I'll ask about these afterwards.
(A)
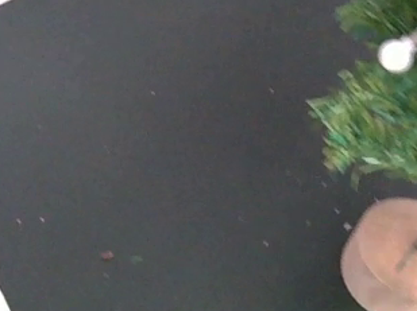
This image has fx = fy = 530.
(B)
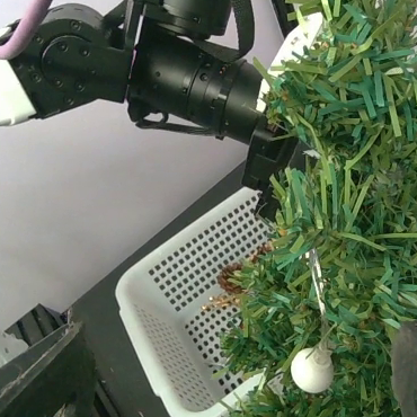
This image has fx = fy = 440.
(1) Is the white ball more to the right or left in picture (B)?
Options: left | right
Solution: right
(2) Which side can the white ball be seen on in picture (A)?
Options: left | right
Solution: right
